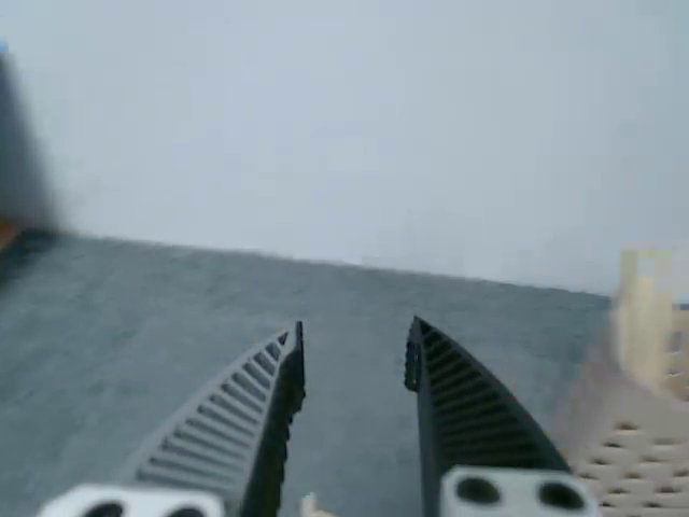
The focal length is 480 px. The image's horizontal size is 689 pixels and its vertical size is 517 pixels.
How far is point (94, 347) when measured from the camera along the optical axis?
39.6 centimetres

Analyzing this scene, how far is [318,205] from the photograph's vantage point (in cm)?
47.2

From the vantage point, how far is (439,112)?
0.412m

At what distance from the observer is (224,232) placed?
495 millimetres

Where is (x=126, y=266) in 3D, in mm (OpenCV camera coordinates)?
(-213, 7, 482)

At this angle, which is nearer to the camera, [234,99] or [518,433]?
[518,433]

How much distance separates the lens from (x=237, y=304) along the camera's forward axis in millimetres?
453

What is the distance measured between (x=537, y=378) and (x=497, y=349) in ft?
0.132

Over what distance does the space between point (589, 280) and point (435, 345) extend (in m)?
0.458

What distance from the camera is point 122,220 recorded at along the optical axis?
1.616ft

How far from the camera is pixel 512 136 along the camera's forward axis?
42.1 cm

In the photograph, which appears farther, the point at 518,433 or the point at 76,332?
the point at 76,332

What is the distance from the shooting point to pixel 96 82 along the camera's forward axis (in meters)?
0.409

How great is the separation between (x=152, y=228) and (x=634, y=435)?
17.39 inches

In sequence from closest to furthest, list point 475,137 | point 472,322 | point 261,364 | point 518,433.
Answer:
1. point 518,433
2. point 261,364
3. point 475,137
4. point 472,322

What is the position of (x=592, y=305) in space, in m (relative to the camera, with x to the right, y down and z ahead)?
(0.258, 0.047, 0.503)

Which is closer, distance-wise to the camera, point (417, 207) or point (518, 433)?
point (518, 433)

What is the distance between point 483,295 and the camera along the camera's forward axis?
498mm

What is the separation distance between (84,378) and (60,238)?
0.663 ft

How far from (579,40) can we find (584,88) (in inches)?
1.55

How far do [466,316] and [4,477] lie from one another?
38.1cm

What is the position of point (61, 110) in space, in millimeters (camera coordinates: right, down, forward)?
(-244, -129, 424)

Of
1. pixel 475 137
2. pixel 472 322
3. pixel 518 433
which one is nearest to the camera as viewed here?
pixel 518 433
